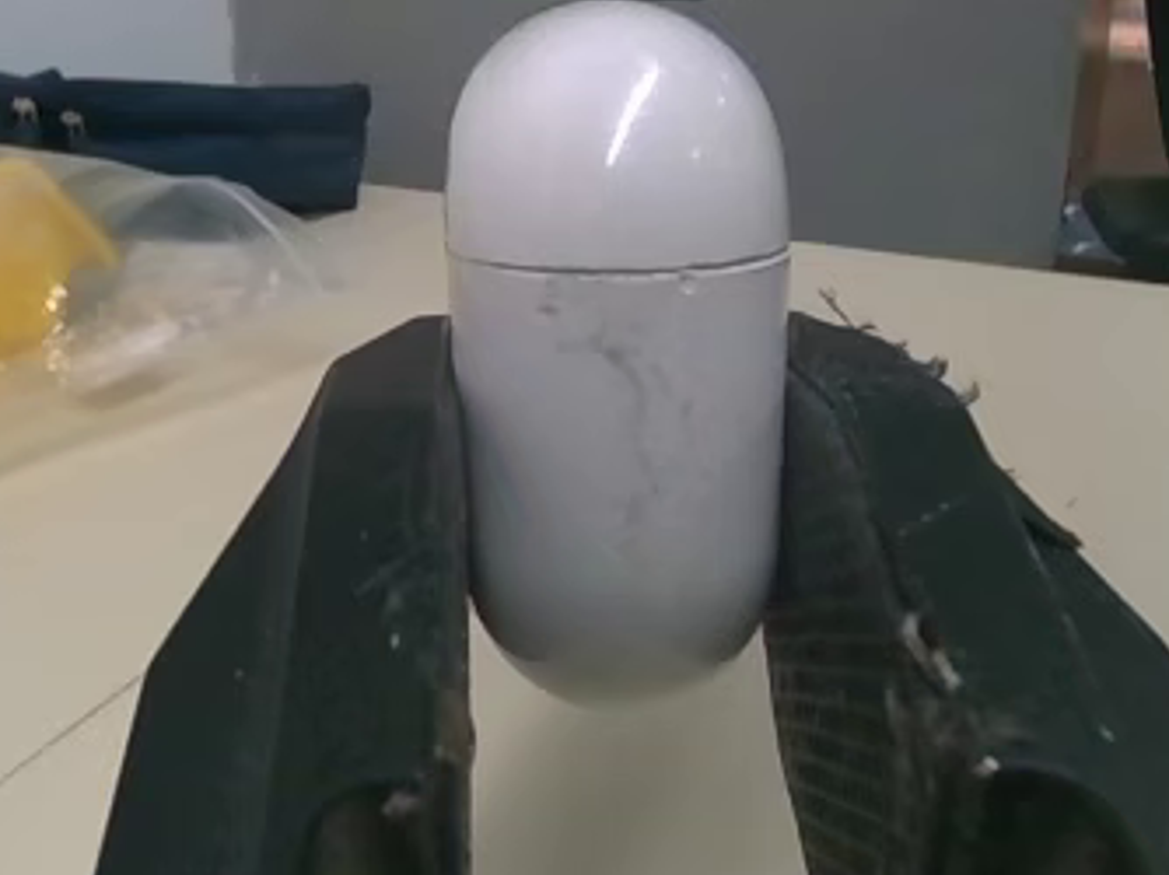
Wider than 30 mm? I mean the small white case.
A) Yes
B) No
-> B
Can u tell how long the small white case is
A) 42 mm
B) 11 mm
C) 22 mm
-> A
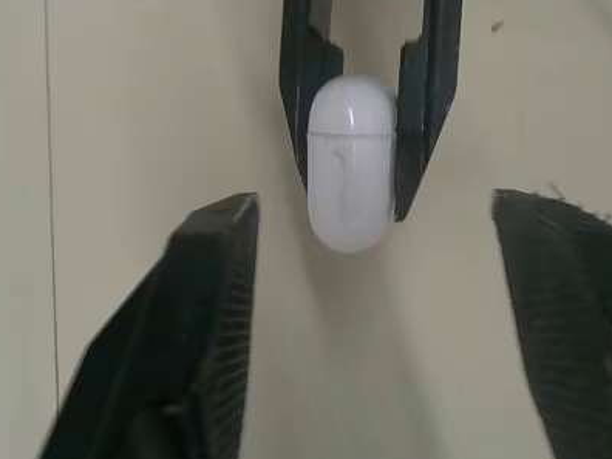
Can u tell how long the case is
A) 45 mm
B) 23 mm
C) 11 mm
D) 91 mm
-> A
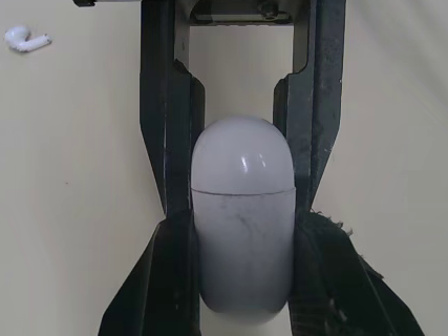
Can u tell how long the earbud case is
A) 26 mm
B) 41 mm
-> B
